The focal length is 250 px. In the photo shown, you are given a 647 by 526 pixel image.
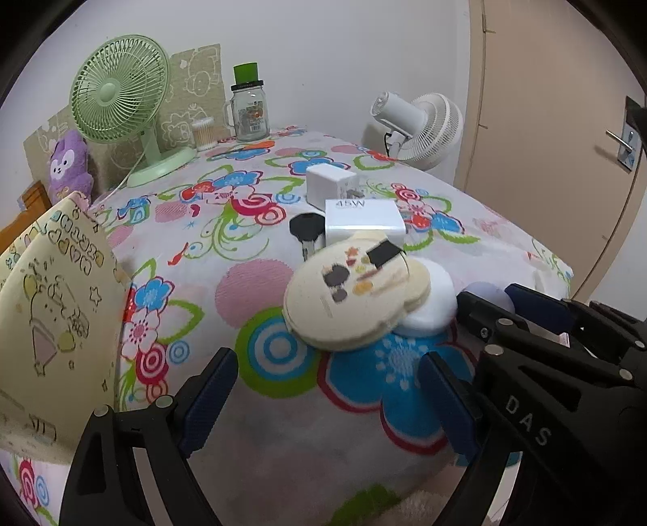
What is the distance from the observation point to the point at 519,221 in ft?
2.802

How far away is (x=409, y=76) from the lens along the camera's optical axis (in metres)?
0.639

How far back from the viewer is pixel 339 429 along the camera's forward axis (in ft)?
0.321

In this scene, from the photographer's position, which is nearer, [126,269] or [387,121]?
[126,269]

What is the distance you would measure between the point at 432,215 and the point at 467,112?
109.4 centimetres

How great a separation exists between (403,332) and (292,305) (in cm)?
6.1

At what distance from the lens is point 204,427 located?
0.234 feet

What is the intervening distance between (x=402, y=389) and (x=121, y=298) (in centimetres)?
20.0

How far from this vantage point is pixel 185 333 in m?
0.135

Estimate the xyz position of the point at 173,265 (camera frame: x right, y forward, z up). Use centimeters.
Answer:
(-12.8, 18.1, 1.5)

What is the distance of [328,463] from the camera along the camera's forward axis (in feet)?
0.284

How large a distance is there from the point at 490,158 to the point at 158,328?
1268 millimetres

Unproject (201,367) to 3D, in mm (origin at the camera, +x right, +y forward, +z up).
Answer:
(-69, 120, -46)

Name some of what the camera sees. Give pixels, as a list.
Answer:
- yellow bag (53,316)

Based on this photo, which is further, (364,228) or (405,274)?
(364,228)

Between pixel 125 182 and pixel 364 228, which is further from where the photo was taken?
pixel 125 182

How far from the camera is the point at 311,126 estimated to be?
64.1 cm

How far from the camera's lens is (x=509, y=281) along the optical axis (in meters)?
0.153
